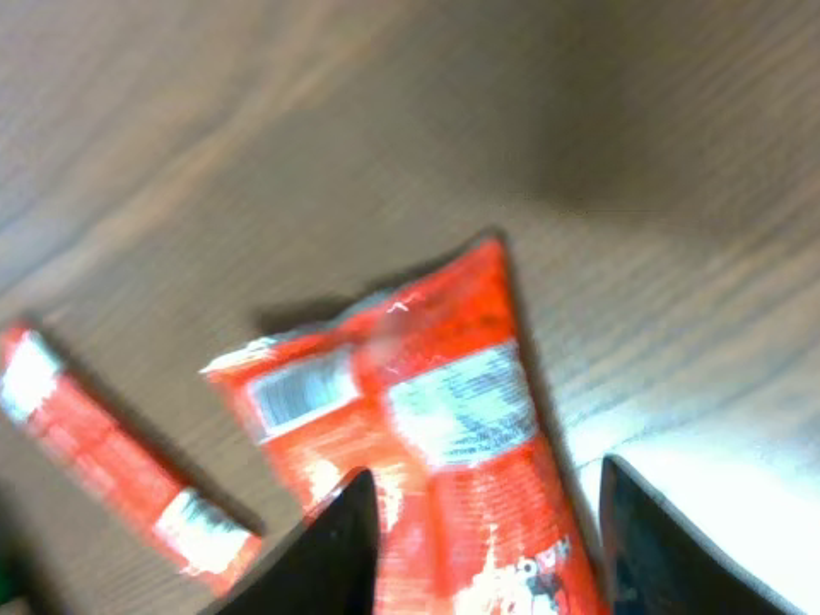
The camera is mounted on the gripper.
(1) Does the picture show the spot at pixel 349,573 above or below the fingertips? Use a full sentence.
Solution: The spot at pixel 349,573 appears below the fingertips in the picture.
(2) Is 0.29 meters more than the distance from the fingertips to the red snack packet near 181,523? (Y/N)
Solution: Y
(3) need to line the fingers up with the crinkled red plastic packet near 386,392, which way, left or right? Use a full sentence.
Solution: To grasp the crinkled red plastic packet near 386,392, the jaws have to slide left.
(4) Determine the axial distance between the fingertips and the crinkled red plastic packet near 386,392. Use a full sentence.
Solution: Projected onto the approach axis, the distance from the fingertips to the crinkled red plastic packet near 386,392 comes to 7.4 centimeters.
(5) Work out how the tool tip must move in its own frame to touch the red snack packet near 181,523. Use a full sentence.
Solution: Measured from the fingertips in the tool frame, the red snack packet near 181,523 lies 12.2 centimeters to the left, 10.7 centimeters down and 9.8 centimeters forward.
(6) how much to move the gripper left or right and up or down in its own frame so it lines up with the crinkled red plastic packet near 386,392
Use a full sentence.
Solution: In the gripper's frame, pointing the fingers straight at the crinkled red plastic packet near 386,392 calls for a shift of 2.8 centimeters to the left and 2.5 centimeters down.
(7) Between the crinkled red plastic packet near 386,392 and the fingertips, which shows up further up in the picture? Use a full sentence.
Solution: The crinkled red plastic packet near 386,392 is further up in the picture.
